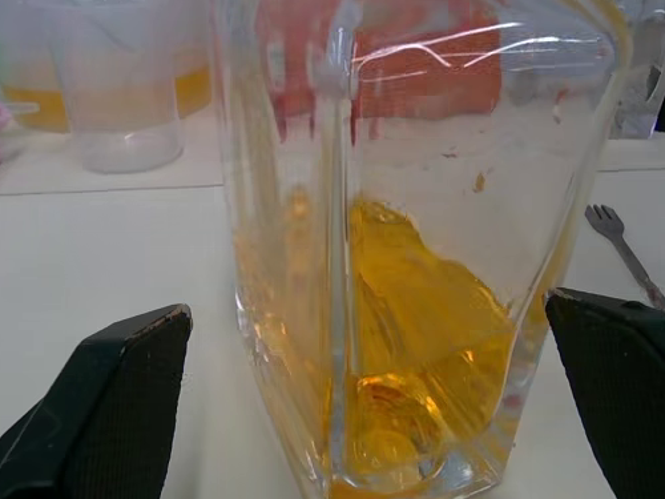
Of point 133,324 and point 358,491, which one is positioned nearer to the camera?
point 133,324

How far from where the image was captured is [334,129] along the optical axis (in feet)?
0.282

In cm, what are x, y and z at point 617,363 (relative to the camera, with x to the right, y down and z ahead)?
(4.3, 1.7, 7.8)

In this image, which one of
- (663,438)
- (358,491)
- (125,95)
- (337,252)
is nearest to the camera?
(663,438)

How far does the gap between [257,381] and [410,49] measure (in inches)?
4.72

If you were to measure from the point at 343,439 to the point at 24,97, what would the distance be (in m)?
0.369

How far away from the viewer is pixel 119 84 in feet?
0.974

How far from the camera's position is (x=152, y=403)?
0.078 m

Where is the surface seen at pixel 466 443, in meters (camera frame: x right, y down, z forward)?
(0.036, 0.052, 0.140)

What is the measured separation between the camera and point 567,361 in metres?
0.095

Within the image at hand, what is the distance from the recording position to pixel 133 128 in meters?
0.311

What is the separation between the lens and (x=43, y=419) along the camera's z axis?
2.39 inches

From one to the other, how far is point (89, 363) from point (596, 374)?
0.077m

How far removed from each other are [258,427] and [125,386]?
0.298 feet

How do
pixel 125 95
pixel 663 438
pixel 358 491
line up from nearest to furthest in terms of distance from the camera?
1. pixel 663 438
2. pixel 358 491
3. pixel 125 95

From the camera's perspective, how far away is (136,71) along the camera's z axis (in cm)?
30.0

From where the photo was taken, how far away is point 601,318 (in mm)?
83

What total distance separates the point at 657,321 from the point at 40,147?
0.379 meters

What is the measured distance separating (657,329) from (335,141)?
0.182 ft

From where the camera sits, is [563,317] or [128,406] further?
[563,317]

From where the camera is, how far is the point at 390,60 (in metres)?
0.082

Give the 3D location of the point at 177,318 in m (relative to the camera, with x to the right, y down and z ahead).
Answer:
(-0.028, 0.013, 0.094)

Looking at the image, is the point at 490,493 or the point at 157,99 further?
the point at 157,99
